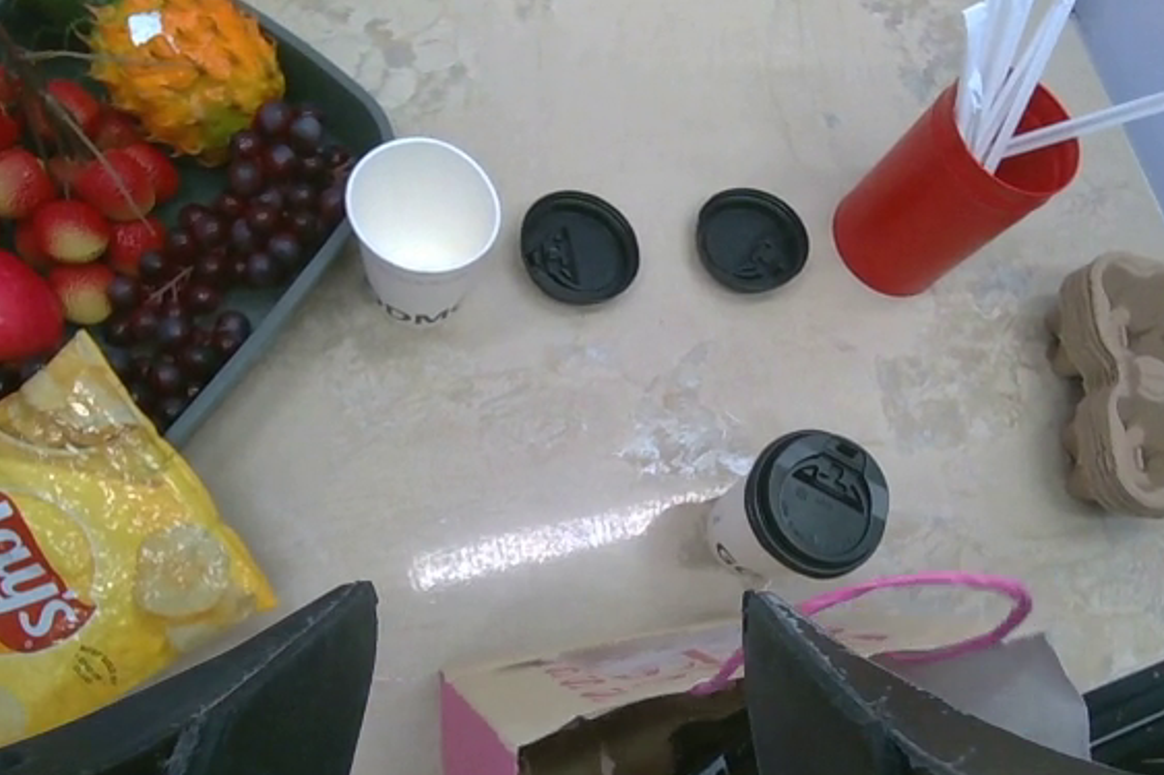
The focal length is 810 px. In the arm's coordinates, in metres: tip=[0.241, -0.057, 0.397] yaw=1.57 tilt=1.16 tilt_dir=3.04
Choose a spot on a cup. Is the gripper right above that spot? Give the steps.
Cup: at (424, 205)
Where the gripper would land: (443, 680)
Gap right in the image ≈ -0.030 m
Gap up in the image ≈ 0.269 m
Image right, in the arm's axes = (cos(yaw), sin(yaw)) = (cos(1.57), sin(1.57)) = (0.001, 1.000)
Image up, in the arm's axes = (-sin(yaw), cos(yaw)) = (-1.000, 0.001)
Move = gap right × image right + gap up × image up = -0.030 × (0.001, 1.000) + 0.269 × (-1.000, 0.001) = (-0.269, -0.030) m
Target = tip + move = (0.241, -0.057) + (-0.269, -0.030) = (-0.028, -0.087) m
Length of the move = √((-0.269)² + (-0.030)²) = 0.271 m
Lined up (within 0.02 m)? 0.271 ≥ 0.02, so no
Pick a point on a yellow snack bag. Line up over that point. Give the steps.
Yellow snack bag: at (83, 552)
Where the gripper would land: (443, 680)
Gap right in the image ≈ -0.185 m
Gap up in the image ≈ 0.057 m
Image right, in the arm's axes = (cos(yaw), sin(yaw)) = (cos(1.57), sin(1.57)) = (0.001, 1.000)
Image up, in the arm's axes = (-sin(yaw), cos(yaw)) = (-1.000, 0.001)
Move = gap right × image right + gap up × image up = -0.185 × (0.001, 1.000) + 0.057 × (-1.000, 0.001) = (-0.057, -0.185) m
Target = tip + move = (0.241, -0.057) + (-0.057, -0.185) = (0.184, -0.242) m
Length of the move = √((-0.057)² + (-0.185)²) = 0.194 m
Lined up to begin with (within 0.02 m)? 0.194 ≥ 0.02, so no
